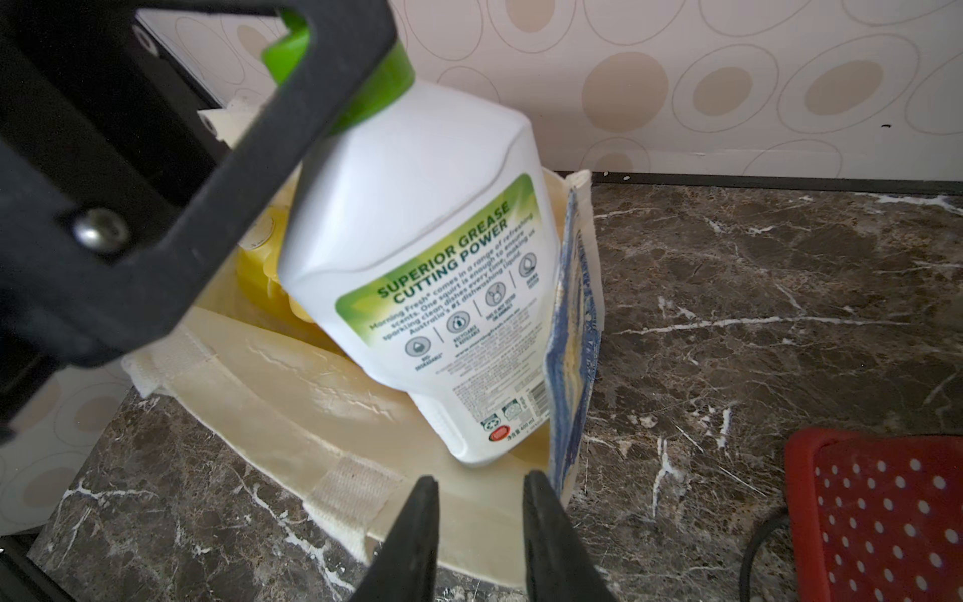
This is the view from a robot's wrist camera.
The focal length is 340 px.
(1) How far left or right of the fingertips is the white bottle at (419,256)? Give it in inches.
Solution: Left 0.6 inches
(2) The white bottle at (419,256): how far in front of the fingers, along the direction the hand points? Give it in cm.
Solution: Roughly 1.6 centimeters
